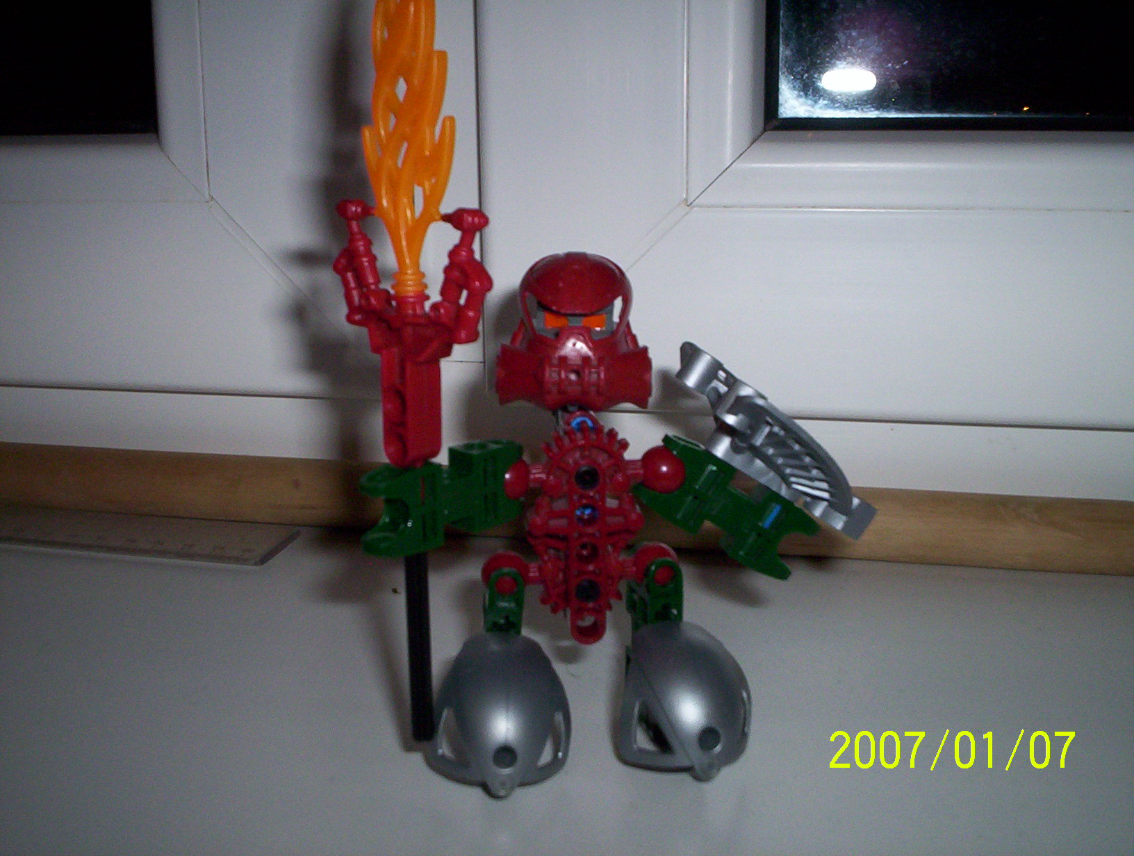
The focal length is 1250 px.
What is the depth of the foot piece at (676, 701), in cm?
25.6
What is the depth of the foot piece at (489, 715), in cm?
25.2
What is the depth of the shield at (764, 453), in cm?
25.9
